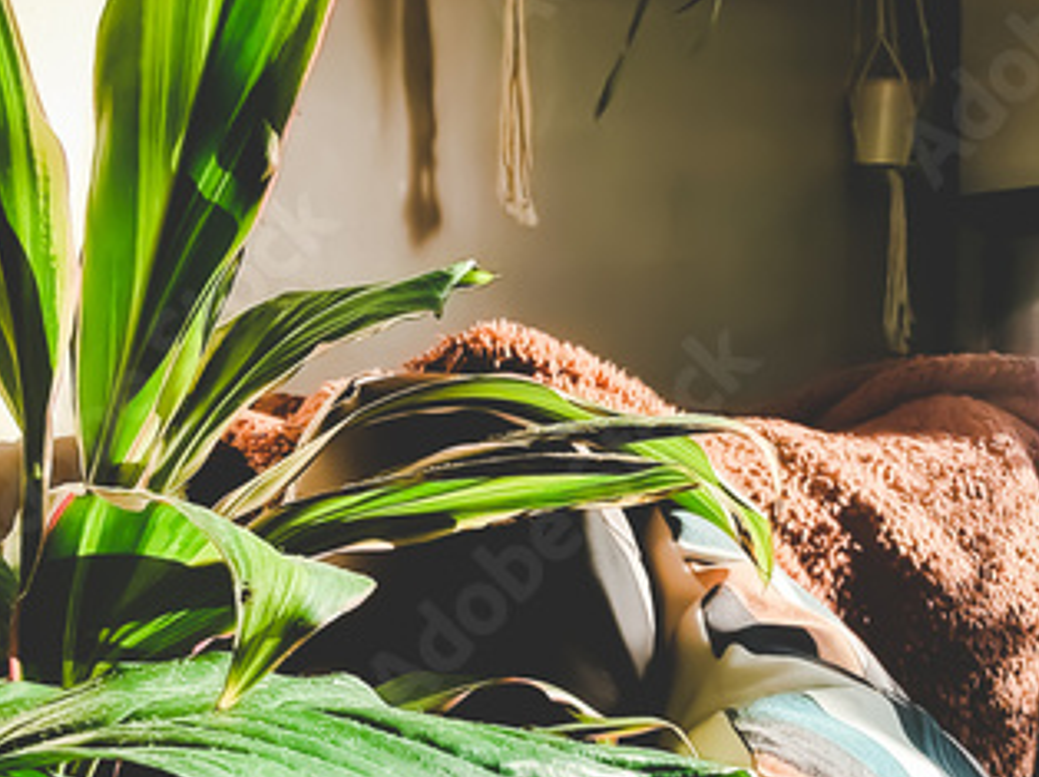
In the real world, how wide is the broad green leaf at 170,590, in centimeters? 7 cm.
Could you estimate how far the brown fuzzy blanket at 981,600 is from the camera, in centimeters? 165 cm.
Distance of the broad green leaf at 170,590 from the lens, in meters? 0.78 m.
